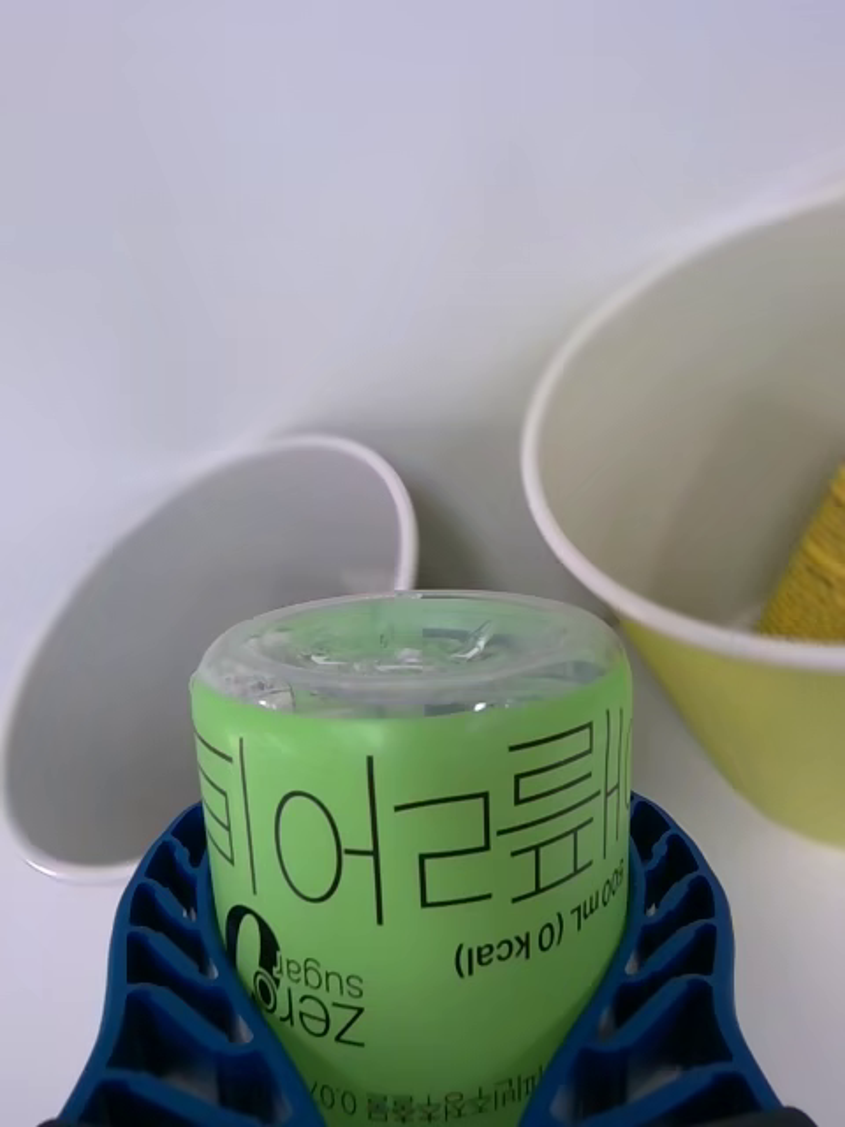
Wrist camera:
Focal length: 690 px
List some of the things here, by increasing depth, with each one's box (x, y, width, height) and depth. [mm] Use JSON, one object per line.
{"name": "yellow bucket", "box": [523, 195, 322, 648], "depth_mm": 324}
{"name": "white cup", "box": [2, 435, 415, 447], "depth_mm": 346}

